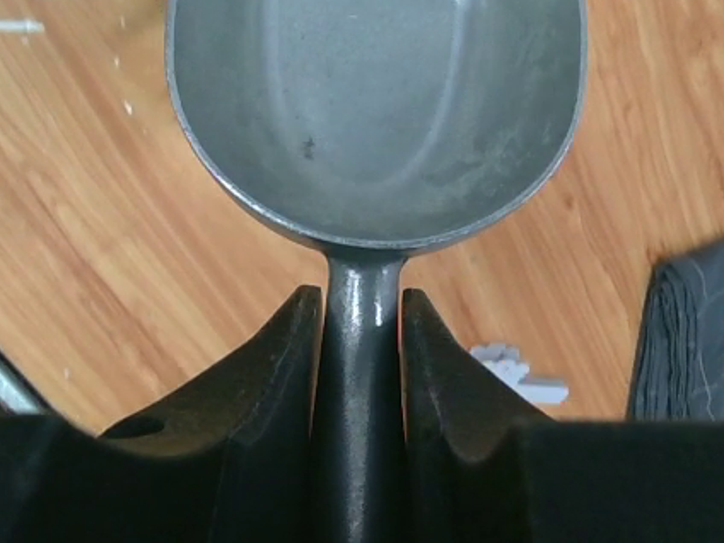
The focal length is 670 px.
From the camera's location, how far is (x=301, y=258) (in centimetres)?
44.1

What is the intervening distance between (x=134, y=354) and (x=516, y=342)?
0.28m

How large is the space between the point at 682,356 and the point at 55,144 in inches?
19.75

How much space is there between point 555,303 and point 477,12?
0.41 meters

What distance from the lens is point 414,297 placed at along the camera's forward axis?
13.1cm

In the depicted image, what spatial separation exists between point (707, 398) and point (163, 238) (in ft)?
1.57

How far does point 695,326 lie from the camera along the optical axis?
0.55 m

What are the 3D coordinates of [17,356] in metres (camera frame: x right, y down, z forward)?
(-0.202, 0.049, 0.402)

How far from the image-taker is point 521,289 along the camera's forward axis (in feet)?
1.67

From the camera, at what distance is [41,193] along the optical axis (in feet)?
1.24

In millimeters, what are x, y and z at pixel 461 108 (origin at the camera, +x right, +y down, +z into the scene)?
(22, -37, 146)

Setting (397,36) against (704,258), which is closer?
(397,36)

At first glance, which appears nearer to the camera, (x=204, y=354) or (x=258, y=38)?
(x=258, y=38)

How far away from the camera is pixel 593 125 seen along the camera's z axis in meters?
0.48

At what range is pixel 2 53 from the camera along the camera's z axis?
34.7 cm

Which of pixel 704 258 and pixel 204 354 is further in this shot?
pixel 704 258

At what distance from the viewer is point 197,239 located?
0.41m

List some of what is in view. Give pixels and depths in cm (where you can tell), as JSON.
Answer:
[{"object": "small white scrap", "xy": [514, 374]}, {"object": "grey metal scoop", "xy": [371, 36], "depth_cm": 14.8}]
